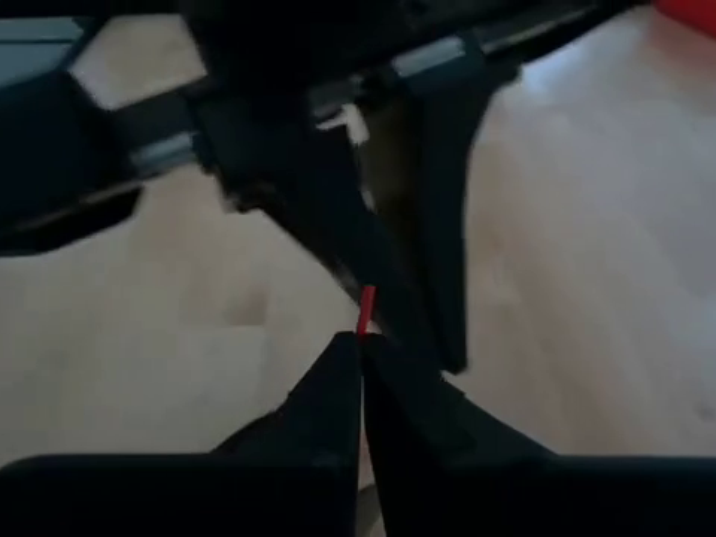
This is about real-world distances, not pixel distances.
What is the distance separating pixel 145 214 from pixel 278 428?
0.26m

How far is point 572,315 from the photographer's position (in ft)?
0.81

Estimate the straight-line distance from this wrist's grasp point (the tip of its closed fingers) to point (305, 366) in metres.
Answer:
0.11

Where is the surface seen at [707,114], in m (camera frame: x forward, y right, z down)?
(0.393, 0.265, -0.118)

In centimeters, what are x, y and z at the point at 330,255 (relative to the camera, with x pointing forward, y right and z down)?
(12.1, -0.7, -0.3)

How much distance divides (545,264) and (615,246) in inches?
1.80

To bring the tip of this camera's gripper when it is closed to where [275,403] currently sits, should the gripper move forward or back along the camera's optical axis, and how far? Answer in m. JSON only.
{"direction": "forward", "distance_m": 0.095}

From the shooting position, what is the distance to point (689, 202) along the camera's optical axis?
1.030ft

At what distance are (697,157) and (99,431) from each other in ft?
1.31

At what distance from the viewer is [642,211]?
0.31m

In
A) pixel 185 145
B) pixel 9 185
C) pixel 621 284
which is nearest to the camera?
pixel 9 185

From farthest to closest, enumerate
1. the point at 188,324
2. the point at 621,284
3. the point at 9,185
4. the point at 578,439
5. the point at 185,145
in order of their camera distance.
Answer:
the point at 621,284, the point at 188,324, the point at 578,439, the point at 185,145, the point at 9,185

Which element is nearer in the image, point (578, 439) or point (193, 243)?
point (578, 439)

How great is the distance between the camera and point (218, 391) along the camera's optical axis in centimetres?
20.7

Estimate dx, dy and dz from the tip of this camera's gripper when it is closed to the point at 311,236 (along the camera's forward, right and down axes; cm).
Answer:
(1.0, -1.2, -2.7)

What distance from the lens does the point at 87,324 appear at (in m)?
0.23

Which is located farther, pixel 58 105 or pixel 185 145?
pixel 185 145

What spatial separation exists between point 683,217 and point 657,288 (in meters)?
0.07

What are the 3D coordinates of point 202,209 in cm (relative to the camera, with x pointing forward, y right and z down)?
(29.1, -9.6, -3.6)

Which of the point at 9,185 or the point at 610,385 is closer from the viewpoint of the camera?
the point at 9,185

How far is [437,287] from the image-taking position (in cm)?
13.0

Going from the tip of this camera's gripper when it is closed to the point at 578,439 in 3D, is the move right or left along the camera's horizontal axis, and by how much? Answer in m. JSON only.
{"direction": "right", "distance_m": 0.087}

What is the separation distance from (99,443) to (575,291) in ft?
0.77

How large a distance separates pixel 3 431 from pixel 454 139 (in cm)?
20.9

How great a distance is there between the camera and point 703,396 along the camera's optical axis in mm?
219

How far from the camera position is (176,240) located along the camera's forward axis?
0.889ft

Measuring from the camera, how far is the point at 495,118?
0.38m
